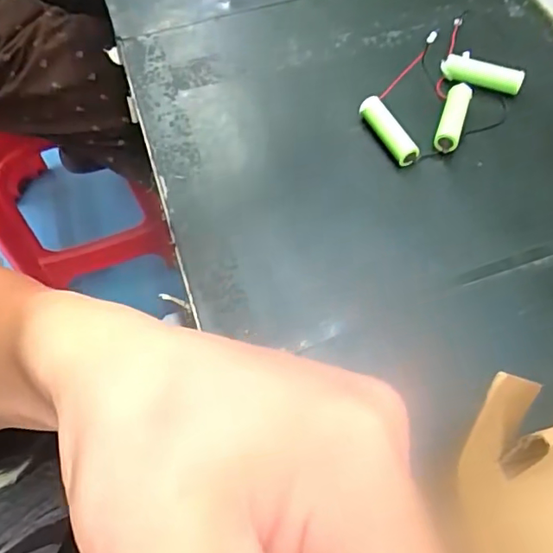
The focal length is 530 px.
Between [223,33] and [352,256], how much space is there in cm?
21.1

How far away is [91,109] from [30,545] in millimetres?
597

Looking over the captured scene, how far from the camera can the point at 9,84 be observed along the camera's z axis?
2.179 feet

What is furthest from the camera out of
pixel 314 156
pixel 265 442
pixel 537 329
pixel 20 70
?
pixel 20 70

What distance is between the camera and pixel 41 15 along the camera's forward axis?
66.4 cm

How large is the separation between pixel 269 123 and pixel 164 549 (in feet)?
0.977

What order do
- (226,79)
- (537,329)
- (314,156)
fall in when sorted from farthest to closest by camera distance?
(226,79), (314,156), (537,329)

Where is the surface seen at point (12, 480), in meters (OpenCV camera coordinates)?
(-0.144, 0.112, 0.289)

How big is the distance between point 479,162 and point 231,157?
15.8 cm

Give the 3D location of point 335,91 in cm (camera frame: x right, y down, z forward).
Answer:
(4.1, -12.8, 36.4)

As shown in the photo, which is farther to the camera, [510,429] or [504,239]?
[504,239]

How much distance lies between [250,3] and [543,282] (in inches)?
11.88

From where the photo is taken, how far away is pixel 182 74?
1.229 feet

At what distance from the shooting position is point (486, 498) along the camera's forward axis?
0.690ft

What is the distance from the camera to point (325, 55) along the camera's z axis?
0.384 m

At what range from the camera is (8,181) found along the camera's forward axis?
2.858 feet

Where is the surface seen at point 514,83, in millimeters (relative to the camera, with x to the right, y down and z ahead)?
(158, -128, 350)

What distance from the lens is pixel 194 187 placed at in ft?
1.076

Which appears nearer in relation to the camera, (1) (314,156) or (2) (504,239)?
(2) (504,239)

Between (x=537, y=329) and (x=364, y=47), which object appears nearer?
(x=537, y=329)

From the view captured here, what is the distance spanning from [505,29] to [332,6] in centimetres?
12.9

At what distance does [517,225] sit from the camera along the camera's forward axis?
12.15 inches

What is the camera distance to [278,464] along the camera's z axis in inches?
4.00
